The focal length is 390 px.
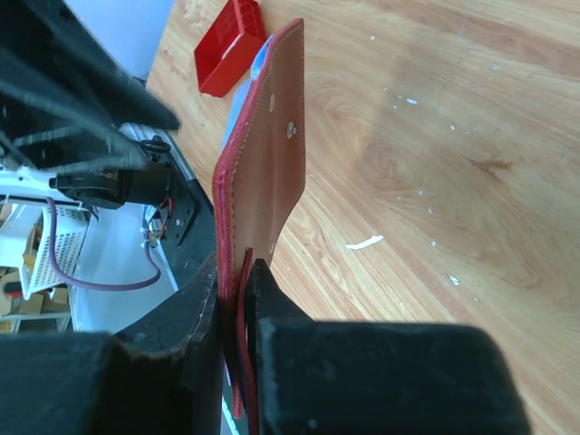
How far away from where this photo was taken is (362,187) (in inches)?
12.03

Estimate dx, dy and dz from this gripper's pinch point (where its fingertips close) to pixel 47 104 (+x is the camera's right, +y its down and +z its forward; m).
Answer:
(-0.096, -0.071, 0.027)

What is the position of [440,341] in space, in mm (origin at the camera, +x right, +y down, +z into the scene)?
(13, 11, 34)

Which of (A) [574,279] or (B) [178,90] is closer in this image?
(A) [574,279]

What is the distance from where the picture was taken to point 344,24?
0.334 metres

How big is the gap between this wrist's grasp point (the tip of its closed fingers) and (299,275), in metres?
0.203

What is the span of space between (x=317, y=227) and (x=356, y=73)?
129mm

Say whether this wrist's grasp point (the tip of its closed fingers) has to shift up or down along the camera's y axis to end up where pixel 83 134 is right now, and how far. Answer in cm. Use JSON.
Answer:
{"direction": "up", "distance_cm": 6.0}

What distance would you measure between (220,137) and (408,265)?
0.291m

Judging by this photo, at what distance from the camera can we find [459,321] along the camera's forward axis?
243mm

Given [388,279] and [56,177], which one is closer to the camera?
[388,279]

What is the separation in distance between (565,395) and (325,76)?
27.6 centimetres

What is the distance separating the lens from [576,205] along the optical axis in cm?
20.7

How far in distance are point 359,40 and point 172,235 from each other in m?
0.345

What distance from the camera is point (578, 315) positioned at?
7.96 inches

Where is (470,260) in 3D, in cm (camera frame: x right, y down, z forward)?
(10.7, 2.6, 24.2)

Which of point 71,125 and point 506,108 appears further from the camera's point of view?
point 506,108

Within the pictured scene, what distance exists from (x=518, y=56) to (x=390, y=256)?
5.63 inches

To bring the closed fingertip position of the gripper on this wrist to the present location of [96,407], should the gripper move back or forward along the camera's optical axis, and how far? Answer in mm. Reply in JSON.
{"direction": "back", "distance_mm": 110}

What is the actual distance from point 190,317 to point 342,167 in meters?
0.255

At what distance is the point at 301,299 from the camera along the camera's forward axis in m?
0.343

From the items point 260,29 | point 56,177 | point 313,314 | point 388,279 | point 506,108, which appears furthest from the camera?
point 56,177

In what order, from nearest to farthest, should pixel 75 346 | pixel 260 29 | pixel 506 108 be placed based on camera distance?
pixel 75 346 → pixel 506 108 → pixel 260 29

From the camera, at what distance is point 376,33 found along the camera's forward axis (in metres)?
0.309

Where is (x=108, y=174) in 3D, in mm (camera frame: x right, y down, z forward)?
(-227, -54, 465)

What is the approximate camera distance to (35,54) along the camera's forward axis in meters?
0.192

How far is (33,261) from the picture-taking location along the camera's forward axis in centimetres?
86.0
